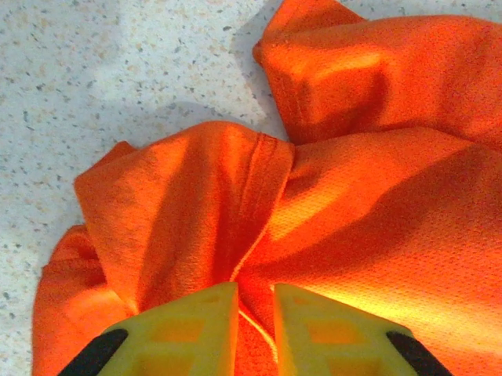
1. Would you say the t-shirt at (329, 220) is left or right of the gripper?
Pretty sure it's right.
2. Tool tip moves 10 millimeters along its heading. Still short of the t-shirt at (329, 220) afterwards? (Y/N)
Y
